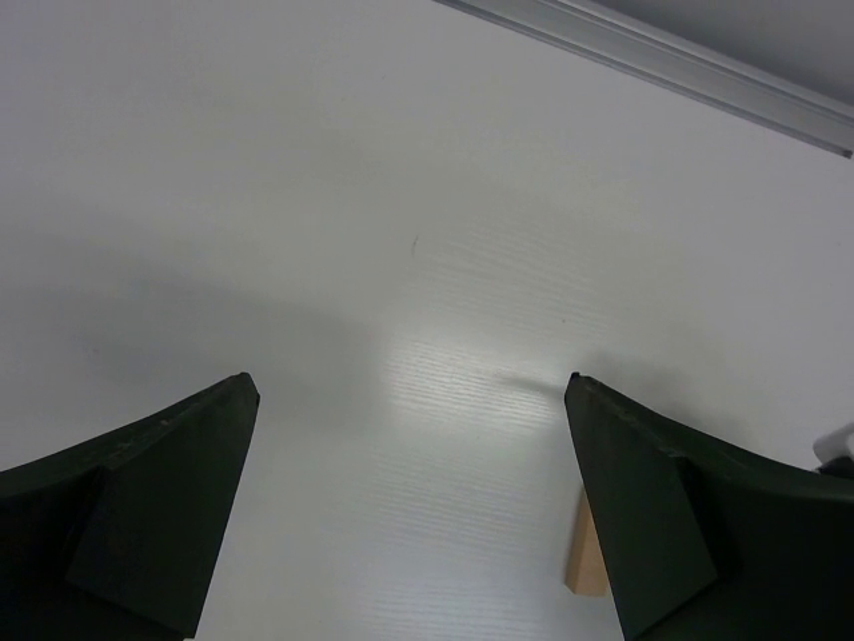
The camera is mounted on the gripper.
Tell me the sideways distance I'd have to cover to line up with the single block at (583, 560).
115 mm right

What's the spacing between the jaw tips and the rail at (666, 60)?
approx. 391 mm

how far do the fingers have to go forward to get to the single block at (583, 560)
approx. 26 mm

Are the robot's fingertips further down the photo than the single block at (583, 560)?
no

